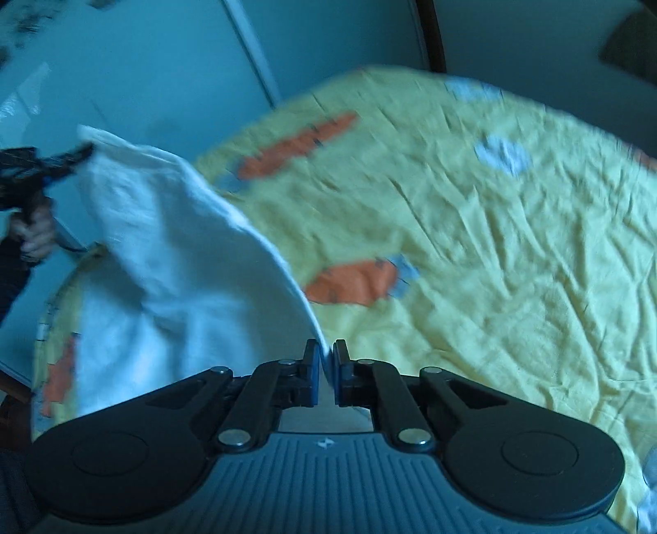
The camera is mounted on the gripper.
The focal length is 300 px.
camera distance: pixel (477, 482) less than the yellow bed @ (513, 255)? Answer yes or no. Yes.
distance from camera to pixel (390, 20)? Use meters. 0.894
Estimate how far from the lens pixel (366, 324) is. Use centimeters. 22.5
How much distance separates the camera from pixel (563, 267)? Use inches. 7.6
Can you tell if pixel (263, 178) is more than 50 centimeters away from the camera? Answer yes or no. No.
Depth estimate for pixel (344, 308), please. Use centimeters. 23.9
